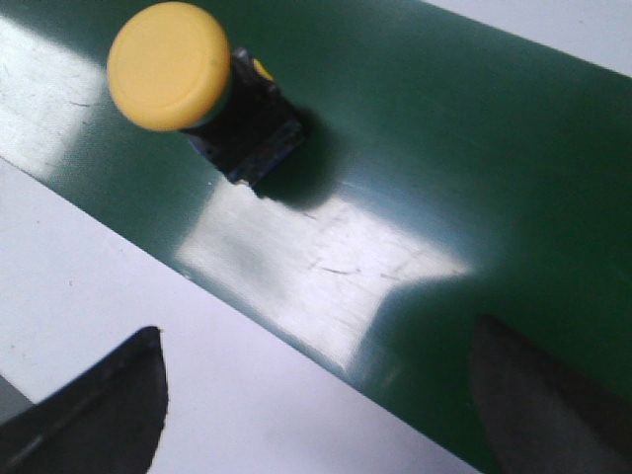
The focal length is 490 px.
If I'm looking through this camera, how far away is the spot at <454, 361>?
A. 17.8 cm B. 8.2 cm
A.

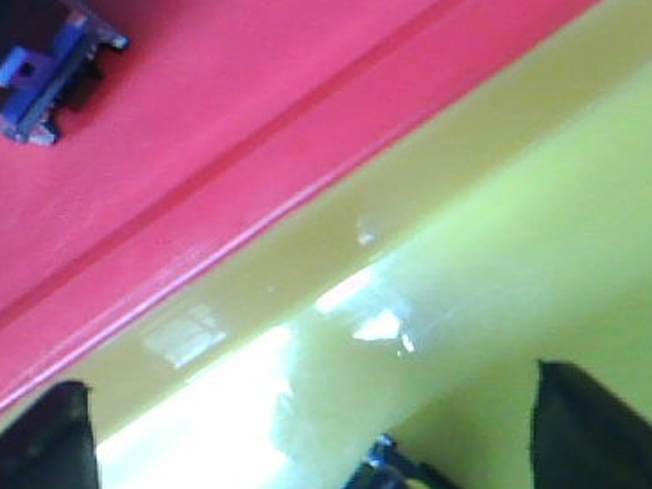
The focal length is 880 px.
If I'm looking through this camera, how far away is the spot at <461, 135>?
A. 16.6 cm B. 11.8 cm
A.

